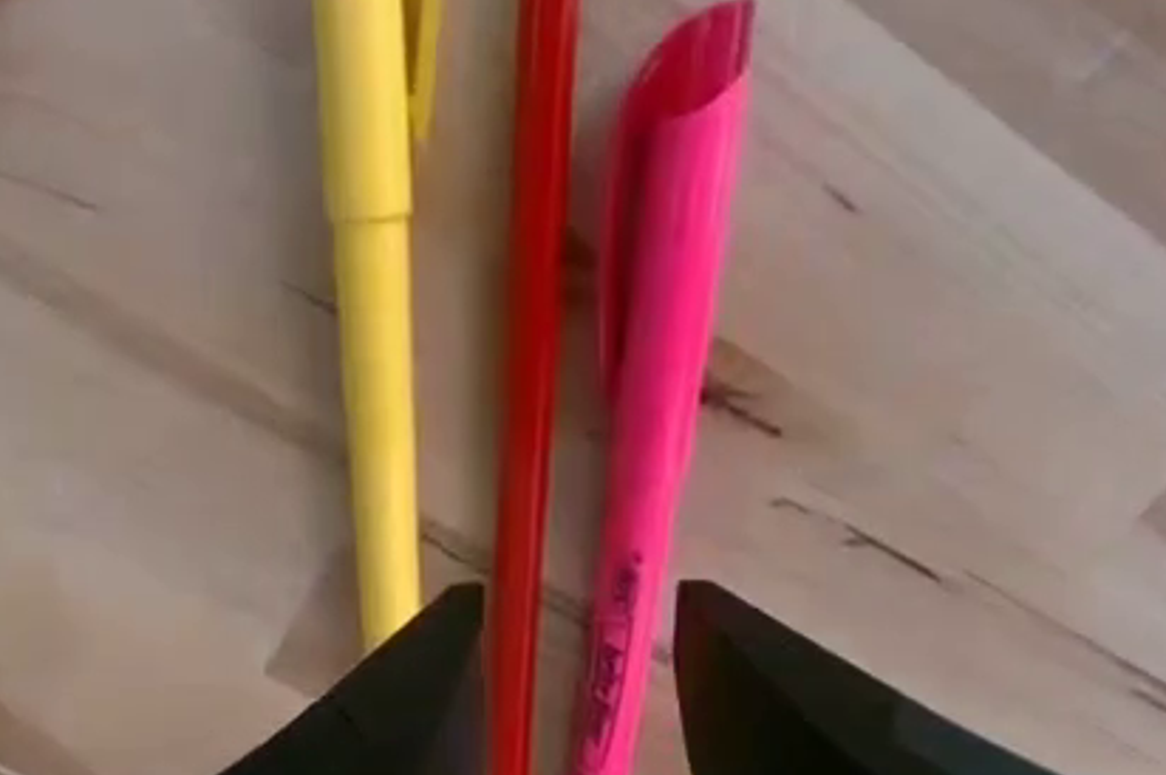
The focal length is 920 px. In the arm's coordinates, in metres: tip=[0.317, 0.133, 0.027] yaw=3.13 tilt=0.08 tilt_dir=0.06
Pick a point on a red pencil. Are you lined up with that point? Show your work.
Red pencil: at (516, 586)
Spot straight below the gripper: (590, 511)
Offset right in the picture: about -0.012 m
Offset up in the picture: about -0.014 m
Picture right, in the arm's axes = (cos(yaw), sin(yaw)) = (cos(3.13), sin(3.13)) = (-1.000, 0.012)
Picture up, in the arm's axes = (-sin(yaw), cos(yaw)) = (-0.012, -1.000)
Move = offset right * picture right + offset up * picture up = -0.012 * (-1.000, 0.012) + (-0.014) * (-0.012, -1.000) = (0.012, 0.014) m
New position = tip + move = (0.317, 0.133) + (0.012, 0.014) = (0.329, 0.147) m
Distance to move = sqrt(0.012^2 + 0.014^2) = 0.018 m
Lined up (within 0.02 m)? 0.018 < 0.02, so yes
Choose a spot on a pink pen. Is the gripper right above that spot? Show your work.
Pink pen: at (677, 134)
Spot straight below the gripper: (590, 511)
Offset right in the picture: about 0.008 m
Offset up in the picture: about 0.053 m
Picture right, in the arm's axes = (cos(yaw), sin(yaw)) = (cos(3.13), sin(3.13)) = (-1.000, 0.012)
Picture up, in the arm's axes = (-sin(yaw), cos(yaw)) = (-0.012, -1.000)
Move = offset right * picture right + offset up * picture up = 0.008 * (-1.000, 0.012) + 0.053 * (-0.012, -1.000) = (-0.009, -0.053) m
New position = tip + move = (0.317, 0.133) + (-0.009, -0.053) = (0.308, 0.080) m
Distance to move = sqrt((-0.009)^2 + (-0.053)^2) = 0.054 m
Lined up (within 0.02 m)? 0.054 >= 0.02, so no
